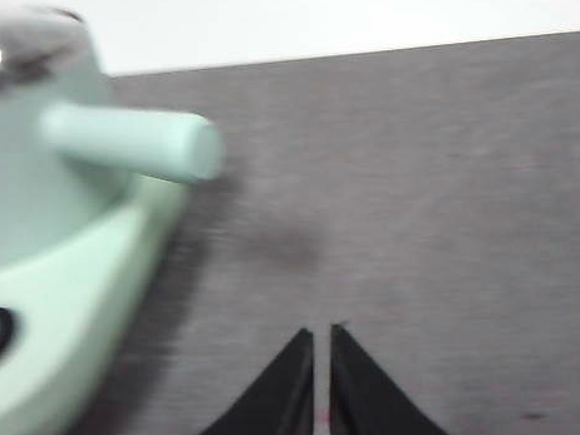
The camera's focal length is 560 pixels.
Prompt: please estimate depth for the surface at <413, 153>
Reply in plain English.
Response: Estimated at 45.1 centimeters.

Prompt: How far back from the surface at <112, 371> is the surface at <544, 85> along the optical axis? Reply in plain English.
Response: 23.2 centimeters farther.

Prompt: please estimate depth for the surface at <57, 179>
Reply in plain English.
Response: I'd estimate 28.9 centimeters.

Prompt: Between the surface at <304, 129> and the surface at <157, 321>, what's closest to the camera? Reply in plain English.
Response: It looks like the surface at <157, 321> is nearer.

Prompt: What's the camera's distance to the surface at <40, 256>? Reply in plain English.
Response: Roughly 29.7 centimeters.

Prompt: Calculate the distance from the surface at <40, 256> to the surface at <304, 129>. Reply in plain English.
Response: 28.0 centimeters or so.

Prompt: Estimate, in the real 3D scene, the distance from the surface at <112, 371> to the surface at <413, 153>. Reply in plain English.
Response: Roughly 27.8 centimeters in a straight line.

